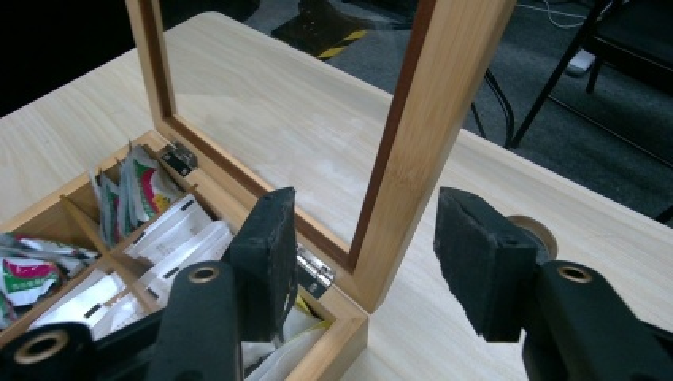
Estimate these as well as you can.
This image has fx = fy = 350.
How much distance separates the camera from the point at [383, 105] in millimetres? 138 millimeters
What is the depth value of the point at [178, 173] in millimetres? 257 millimeters
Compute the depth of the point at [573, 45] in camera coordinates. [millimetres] 896 millimeters
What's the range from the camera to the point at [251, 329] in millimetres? 75 millimeters
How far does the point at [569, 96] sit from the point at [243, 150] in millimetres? 1442 millimeters
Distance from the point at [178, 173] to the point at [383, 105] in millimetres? 182 millimeters
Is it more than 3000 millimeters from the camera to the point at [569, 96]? no
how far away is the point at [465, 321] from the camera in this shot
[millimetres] 253 millimeters
